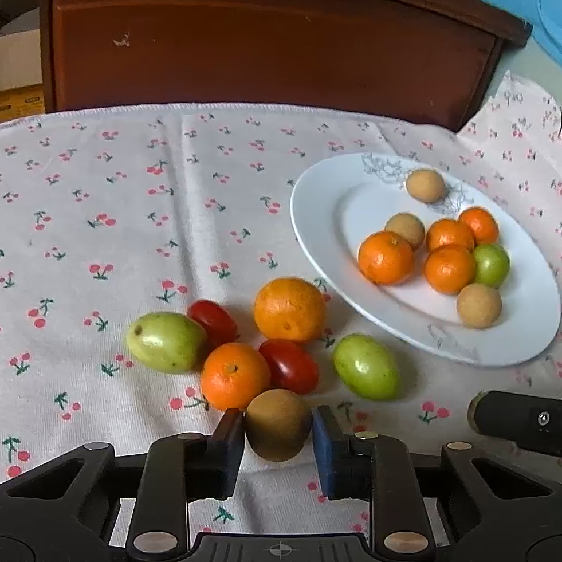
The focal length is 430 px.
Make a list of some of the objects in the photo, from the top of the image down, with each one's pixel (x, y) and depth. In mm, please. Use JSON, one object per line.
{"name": "white plate", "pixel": [337, 203], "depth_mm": 287}
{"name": "green oval fruit", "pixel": [492, 262], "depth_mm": 243}
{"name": "red cherry tomato", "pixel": [220, 328], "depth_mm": 198}
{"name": "green oval fruit", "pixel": [166, 342], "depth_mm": 176}
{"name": "red cherry tomato", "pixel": [291, 368], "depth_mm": 188}
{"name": "green oval fruit", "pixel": [367, 368], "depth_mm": 187}

